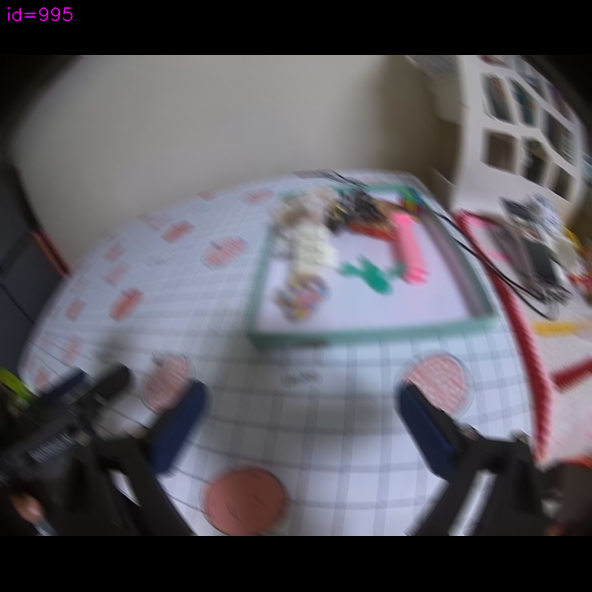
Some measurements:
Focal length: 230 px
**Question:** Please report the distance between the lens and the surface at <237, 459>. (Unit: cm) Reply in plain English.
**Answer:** The surface at <237, 459> lies at roughly 14.7 cm from the camera.

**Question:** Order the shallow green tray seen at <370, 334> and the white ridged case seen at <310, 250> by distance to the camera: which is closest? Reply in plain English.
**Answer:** Comparing how far the shallow green tray seen at <370, 334> and the white ridged case seen at <310, 250> are from the camera, the nearer is the shallow green tray.

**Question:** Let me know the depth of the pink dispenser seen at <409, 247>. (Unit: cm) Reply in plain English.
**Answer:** Relative to the camera, the pink dispenser seen at <409, 247> sits at a depth of 22.6 cm.

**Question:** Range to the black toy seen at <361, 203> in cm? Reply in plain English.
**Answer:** In this image, the depth of the black toy seen at <361, 203> is roughly 25.0 cm.

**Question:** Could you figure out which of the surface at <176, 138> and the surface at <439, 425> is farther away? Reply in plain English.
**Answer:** Comparing the surface at <439, 425> and the surface at <176, 138>, the more distant object is the surface at <176, 138>.

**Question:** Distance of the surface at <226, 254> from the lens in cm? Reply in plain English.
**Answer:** The surface at <226, 254> has a depth from the camera of 32.2 cm.

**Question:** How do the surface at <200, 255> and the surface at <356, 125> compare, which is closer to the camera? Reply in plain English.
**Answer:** Looking at the surface at <200, 255> and the surface at <356, 125>, what sits nearer the lens is the surface at <200, 255>.

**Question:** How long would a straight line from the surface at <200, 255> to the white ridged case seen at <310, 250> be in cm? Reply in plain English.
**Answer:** A string stretched from the surface at <200, 255> to the white ridged case seen at <310, 250> would measure 20.6 cm.

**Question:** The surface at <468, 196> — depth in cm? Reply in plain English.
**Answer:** In camera coordinates, the surface at <468, 196> has a depth of 26.3 cm.

